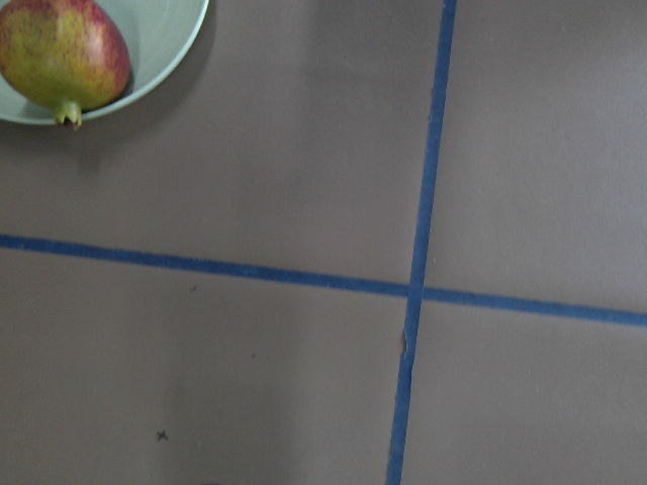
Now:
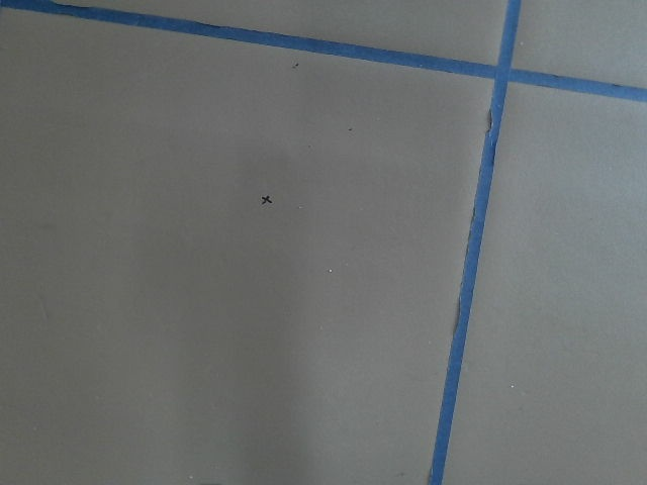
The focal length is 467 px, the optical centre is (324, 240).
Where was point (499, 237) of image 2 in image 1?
[421, 472]
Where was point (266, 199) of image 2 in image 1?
[161, 435]
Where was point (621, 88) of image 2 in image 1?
[542, 303]
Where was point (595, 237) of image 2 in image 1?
[526, 468]
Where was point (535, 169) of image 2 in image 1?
[456, 394]
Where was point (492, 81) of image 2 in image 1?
[405, 299]
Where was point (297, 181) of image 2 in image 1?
[196, 415]
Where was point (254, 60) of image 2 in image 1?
[148, 284]
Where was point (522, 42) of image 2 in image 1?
[434, 258]
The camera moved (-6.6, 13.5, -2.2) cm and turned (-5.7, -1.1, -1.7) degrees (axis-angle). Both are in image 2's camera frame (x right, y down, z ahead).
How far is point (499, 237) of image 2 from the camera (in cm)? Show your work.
Same point in image 1: (421, 472)
Lens distortion: small
Corrected for the turn = (421, 472) rotated by (5.7, 1.1, 1.7) degrees = (420, 420)
Parallax in y = 420 - 237 = 183 px
Pixels from centre = 420 - 240 = 180 px
Depth = (focal length * move down - pixels from centre * move ahead) / parallax = (467 * 13.5 - 180 * (-2.2)) / 183 = (6304.5 - (-396)) / 183 = 6700.5 / 183 = 36.6 cm
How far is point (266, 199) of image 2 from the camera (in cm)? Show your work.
Same point in image 1: (161, 435)
Lens distortion: small
Corrected for the turn = (161, 435) rotated by (5.7, 1.1, 1.7) degrees = (172, 377)
Parallax in y = 377 - 199 = 178 px
Pixels from centre = 377 - 240 = 137 px
Depth = (focal length * move down - pixels from centre * move ahead) / parallax = (467 * 13.5 - 137 * (-2.2)) / 178 = (6304.5 - (-301.4)) / 178 = 6605.9 / 178 = 37.1 cm
